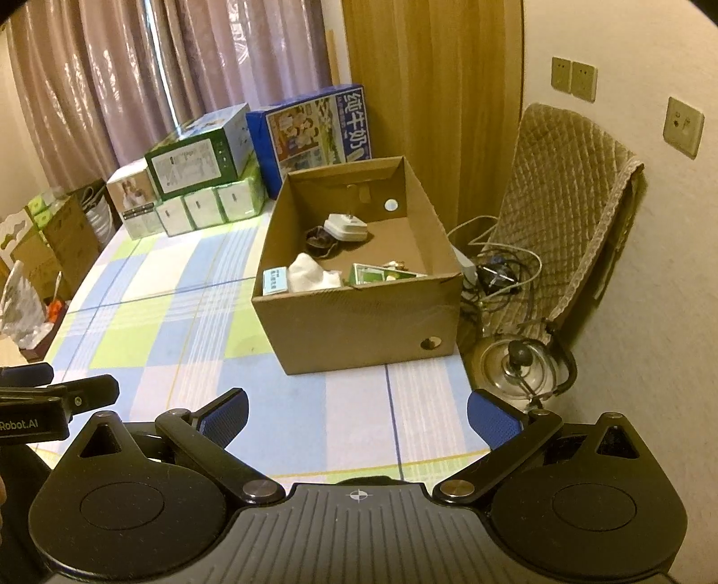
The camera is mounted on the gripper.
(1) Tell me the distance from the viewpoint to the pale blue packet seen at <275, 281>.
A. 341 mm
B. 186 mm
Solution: A
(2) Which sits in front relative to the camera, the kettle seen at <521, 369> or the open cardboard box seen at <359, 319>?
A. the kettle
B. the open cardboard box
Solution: B
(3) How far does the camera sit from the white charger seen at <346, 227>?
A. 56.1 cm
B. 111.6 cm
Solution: A
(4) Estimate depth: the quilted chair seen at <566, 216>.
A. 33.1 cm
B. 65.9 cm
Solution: B
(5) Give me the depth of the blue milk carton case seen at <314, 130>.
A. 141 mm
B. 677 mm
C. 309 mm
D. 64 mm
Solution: B
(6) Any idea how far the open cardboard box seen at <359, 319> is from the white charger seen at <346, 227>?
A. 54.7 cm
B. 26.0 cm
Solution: B
